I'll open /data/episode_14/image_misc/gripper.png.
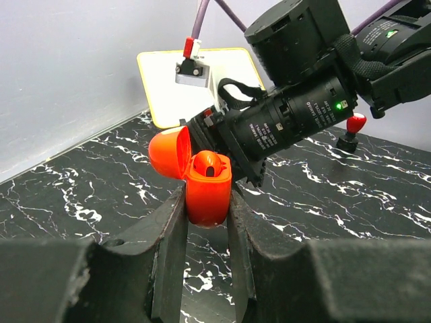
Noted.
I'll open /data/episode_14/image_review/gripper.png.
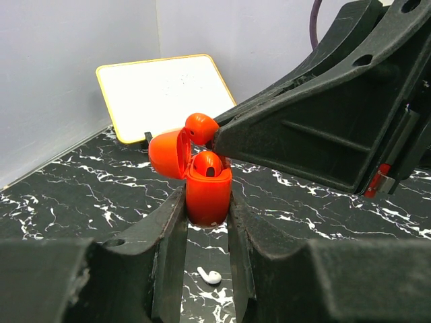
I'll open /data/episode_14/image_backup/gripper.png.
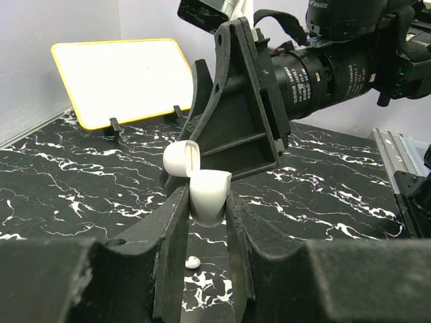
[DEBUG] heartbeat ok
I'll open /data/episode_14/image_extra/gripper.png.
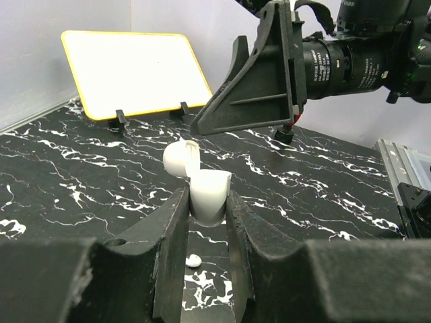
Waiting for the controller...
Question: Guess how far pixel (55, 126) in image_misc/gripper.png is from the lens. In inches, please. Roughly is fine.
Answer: Pixel (55, 126) in image_misc/gripper.png is at a depth of 21 inches.

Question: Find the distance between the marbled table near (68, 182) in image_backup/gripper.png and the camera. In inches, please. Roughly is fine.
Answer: Relative to the camera, the marbled table near (68, 182) in image_backup/gripper.png sits at a depth of 17 inches.

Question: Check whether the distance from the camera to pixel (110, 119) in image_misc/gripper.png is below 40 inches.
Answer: Yes.

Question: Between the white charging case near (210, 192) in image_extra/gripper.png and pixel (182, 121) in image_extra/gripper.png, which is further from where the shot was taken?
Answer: Of the pair pixel (182, 121) in image_extra/gripper.png and the white charging case near (210, 192) in image_extra/gripper.png, the one farther out is pixel (182, 121) in image_extra/gripper.png.

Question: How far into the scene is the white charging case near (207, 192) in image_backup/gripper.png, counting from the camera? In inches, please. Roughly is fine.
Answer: From where the picture was taken, the white charging case near (207, 192) in image_backup/gripper.png is about 5 inches away.

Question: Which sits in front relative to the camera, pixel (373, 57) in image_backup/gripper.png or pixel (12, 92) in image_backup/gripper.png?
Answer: Between pixel (373, 57) in image_backup/gripper.png and pixel (12, 92) in image_backup/gripper.png, the one more in the foreground is pixel (373, 57) in image_backup/gripper.png.

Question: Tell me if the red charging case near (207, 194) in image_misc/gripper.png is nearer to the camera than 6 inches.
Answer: Yes.

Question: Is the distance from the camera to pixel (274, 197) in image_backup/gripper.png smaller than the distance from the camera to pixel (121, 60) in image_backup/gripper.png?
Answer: Yes.

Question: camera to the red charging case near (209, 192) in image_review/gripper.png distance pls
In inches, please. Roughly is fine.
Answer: The red charging case near (209, 192) in image_review/gripper.png lies at roughly 4 inches from the camera.

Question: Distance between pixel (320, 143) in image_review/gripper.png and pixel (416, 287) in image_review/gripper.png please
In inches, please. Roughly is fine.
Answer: A straight line from pixel (320, 143) in image_review/gripper.png to pixel (416, 287) in image_review/gripper.png would be 4 inches long.

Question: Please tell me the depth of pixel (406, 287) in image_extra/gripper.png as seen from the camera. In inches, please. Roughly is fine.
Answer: The distance from the camera to pixel (406, 287) in image_extra/gripper.png is 1 inch.

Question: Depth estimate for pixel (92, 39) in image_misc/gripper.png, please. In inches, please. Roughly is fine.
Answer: Pixel (92, 39) in image_misc/gripper.png appears at a camera distance of 21 inches.

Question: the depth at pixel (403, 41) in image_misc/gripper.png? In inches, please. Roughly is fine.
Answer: Seen from the camera, pixel (403, 41) in image_misc/gripper.png lies at a depth of 8 inches.

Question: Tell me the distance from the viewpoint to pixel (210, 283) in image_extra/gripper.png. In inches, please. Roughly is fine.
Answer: Seen from the camera, pixel (210, 283) in image_extra/gripper.png lies at a depth of 12 inches.

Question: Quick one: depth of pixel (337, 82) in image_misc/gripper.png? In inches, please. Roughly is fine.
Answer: From where the picture was taken, pixel (337, 82) in image_misc/gripper.png is about 9 inches away.

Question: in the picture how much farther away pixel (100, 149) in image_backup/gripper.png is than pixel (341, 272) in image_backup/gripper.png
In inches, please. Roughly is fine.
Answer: How much farther pixel (100, 149) in image_backup/gripper.png is than pixel (341, 272) in image_backup/gripper.png from the camera: 19 inches.

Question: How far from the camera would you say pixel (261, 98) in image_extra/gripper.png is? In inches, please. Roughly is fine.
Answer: The camera depth at pixel (261, 98) in image_extra/gripper.png is 9 inches.

